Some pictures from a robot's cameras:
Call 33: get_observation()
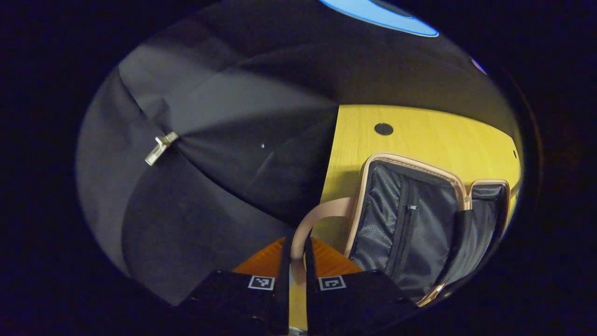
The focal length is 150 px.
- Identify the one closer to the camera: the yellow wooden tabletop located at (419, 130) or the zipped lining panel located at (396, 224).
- The zipped lining panel.
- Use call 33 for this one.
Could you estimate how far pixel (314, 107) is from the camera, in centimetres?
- Roughly 40.9 centimeters.
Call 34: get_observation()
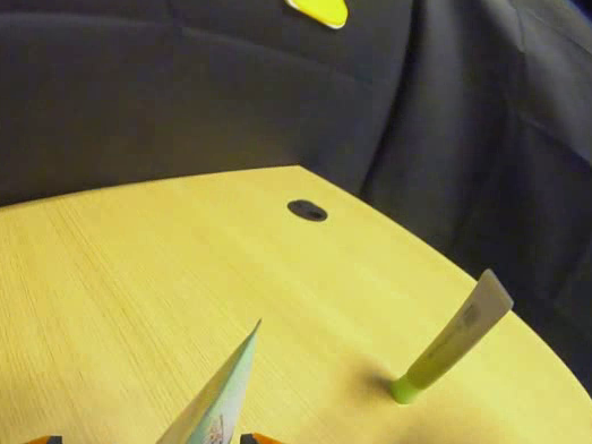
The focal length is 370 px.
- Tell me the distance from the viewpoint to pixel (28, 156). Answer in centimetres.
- Roughly 26.7 centimeters.
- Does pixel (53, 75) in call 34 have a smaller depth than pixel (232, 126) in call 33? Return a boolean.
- True
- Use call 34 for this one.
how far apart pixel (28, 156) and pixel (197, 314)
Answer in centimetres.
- Roughly 23.1 centimeters.
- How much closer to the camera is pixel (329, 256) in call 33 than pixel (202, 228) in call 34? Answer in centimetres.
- 26.4 centimeters.
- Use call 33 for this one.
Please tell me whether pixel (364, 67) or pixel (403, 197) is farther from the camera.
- Pixel (364, 67).
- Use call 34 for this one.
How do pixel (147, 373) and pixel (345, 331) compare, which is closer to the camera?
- Pixel (147, 373).
